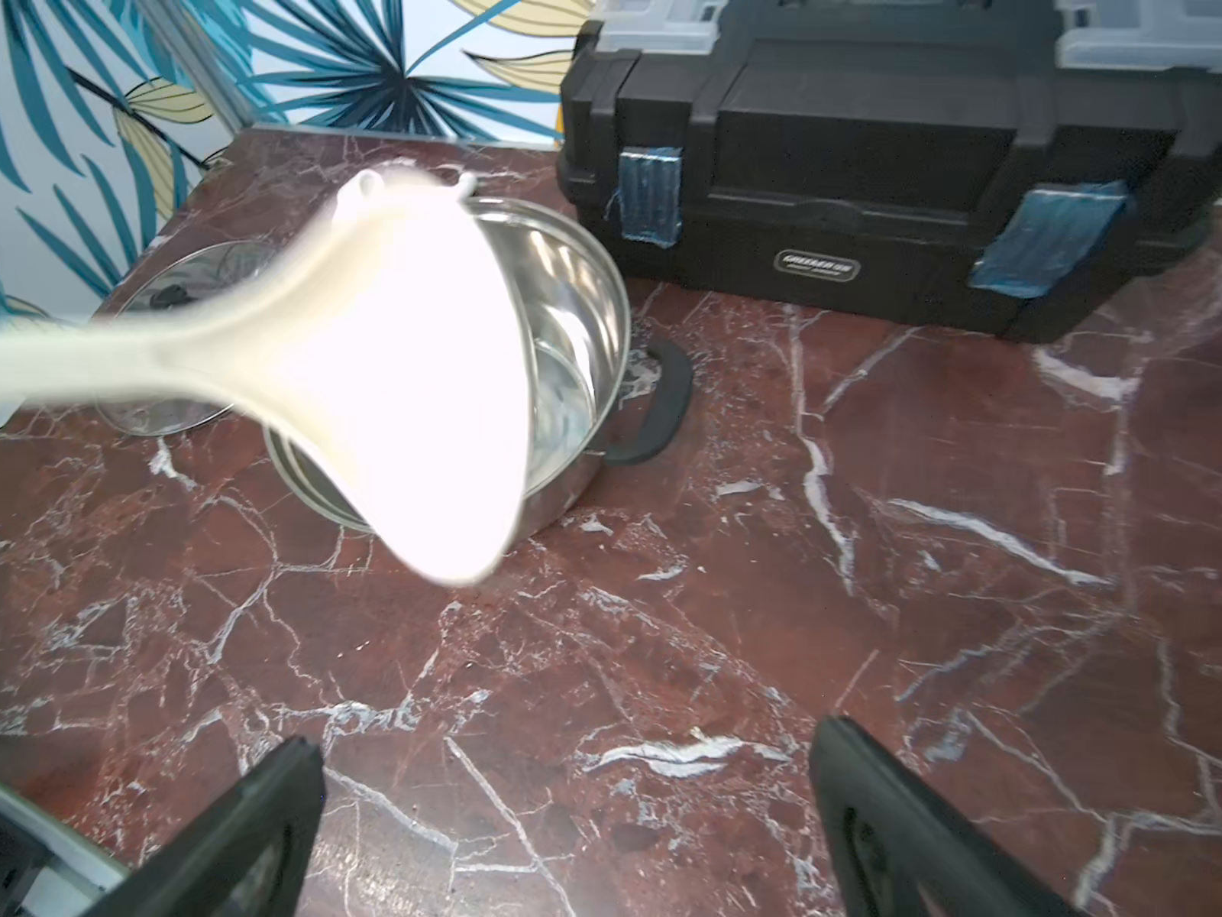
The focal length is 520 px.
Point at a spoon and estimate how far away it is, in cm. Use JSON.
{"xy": [370, 345], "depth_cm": 13.3}
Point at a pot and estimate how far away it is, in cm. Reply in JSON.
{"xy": [564, 278], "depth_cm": 40.1}
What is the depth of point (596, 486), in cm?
41.7
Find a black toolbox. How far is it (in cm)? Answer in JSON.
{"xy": [859, 135], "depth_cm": 31.9}
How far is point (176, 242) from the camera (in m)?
0.65
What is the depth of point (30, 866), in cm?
35.7
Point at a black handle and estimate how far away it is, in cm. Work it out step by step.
Pixel: (676, 383)
Opposite edges: (633, 463), (678, 347)
Apparent size = √((678 − 633)² + (463 − 347)²) = 124 px
Real size ≈ 7.5 cm
Distance = focal length × real size / apparent size = 520 × 7.5 / 124 = 31.5 cm
